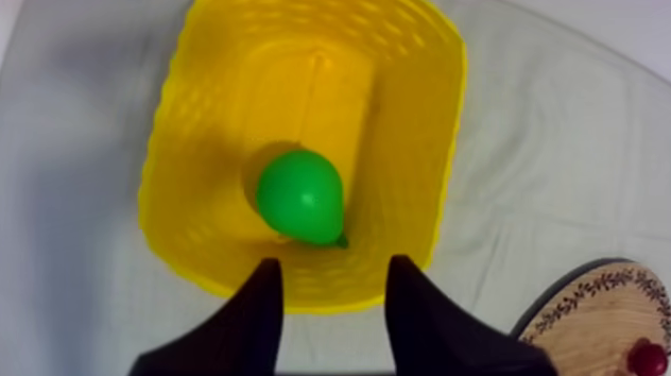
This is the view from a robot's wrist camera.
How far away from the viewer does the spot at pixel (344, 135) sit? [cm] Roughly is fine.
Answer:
36 cm.
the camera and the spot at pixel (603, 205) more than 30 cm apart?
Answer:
Yep.
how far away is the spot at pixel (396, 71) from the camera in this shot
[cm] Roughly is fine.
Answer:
33 cm.
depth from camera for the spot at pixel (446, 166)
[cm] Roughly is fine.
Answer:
26 cm.
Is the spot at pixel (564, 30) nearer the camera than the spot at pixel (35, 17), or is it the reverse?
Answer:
The spot at pixel (35, 17).
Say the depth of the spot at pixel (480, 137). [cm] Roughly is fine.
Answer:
38 cm.
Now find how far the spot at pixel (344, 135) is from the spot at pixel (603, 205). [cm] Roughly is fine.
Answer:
31 cm.
